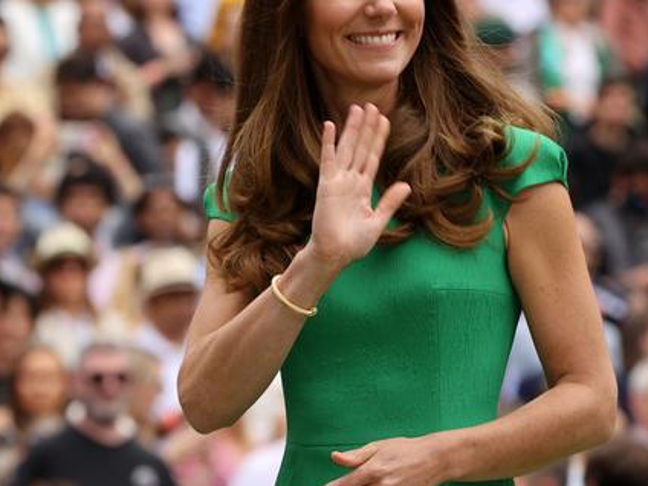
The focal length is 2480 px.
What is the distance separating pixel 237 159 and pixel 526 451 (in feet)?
2.20

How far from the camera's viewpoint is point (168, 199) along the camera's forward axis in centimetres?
1202

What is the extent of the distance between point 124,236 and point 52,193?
1.37ft

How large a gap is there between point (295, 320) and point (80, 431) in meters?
5.61

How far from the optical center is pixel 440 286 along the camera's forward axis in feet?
12.1

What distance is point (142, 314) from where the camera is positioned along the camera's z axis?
1105 centimetres

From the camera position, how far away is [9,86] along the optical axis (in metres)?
13.4

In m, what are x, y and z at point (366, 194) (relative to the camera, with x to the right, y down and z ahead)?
(0.06, -0.07, 3.61)

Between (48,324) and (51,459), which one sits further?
(48,324)

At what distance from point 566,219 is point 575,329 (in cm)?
17

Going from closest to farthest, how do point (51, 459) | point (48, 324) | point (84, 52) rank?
point (51, 459)
point (48, 324)
point (84, 52)

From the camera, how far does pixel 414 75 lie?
393 centimetres

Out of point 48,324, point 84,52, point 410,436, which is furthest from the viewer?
point 84,52

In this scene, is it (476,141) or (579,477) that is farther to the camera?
(579,477)

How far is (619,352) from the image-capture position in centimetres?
1199

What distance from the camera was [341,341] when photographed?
3.73 m

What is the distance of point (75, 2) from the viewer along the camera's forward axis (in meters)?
14.9

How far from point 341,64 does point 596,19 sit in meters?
13.6

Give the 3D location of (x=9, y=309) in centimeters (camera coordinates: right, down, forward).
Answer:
(-132, 28, 1043)

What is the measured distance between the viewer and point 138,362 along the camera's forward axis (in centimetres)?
1003

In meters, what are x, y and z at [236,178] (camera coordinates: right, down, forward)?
(-0.14, -0.10, 3.91)

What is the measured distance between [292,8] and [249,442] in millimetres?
6077

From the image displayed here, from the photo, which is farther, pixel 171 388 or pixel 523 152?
pixel 171 388
